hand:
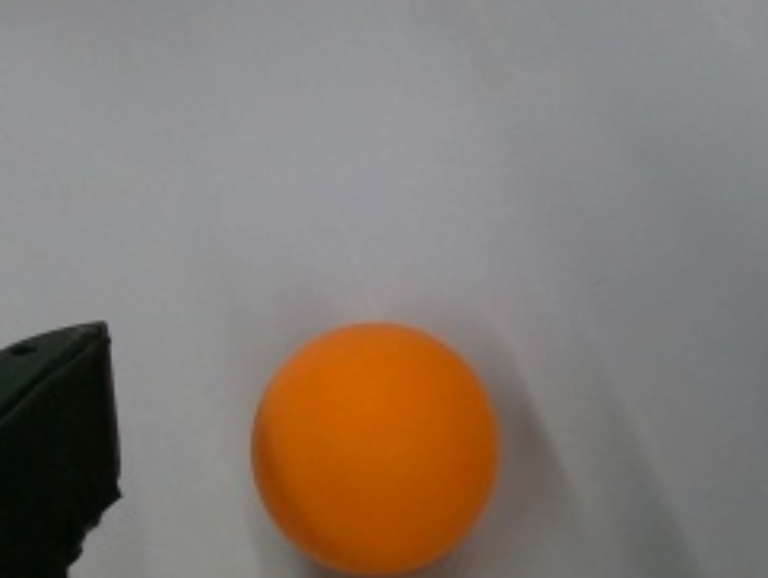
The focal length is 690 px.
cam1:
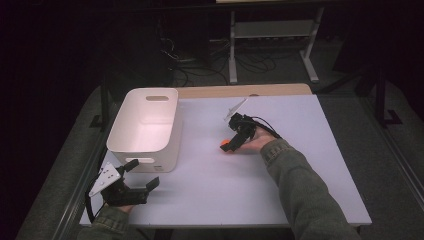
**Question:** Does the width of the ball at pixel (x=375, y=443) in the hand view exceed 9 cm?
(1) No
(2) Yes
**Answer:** (1)

